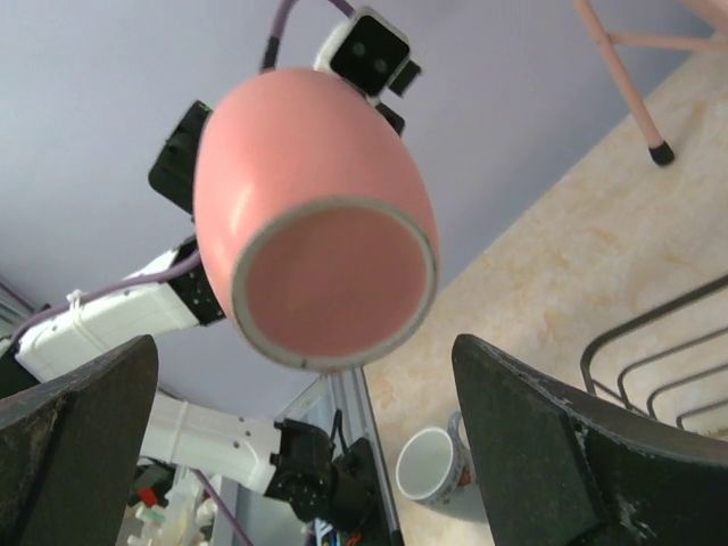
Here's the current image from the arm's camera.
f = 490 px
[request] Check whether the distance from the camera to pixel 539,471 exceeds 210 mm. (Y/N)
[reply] N
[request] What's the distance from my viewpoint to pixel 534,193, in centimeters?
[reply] About 75.2 cm from the camera.
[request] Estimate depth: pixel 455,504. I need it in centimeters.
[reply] Close to 44.5 cm.
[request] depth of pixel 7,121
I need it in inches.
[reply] It's roughly 24.4 in from the lens.
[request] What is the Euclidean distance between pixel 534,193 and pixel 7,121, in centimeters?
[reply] Best guess: 74.9 cm.
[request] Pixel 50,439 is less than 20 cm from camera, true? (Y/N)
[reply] Y
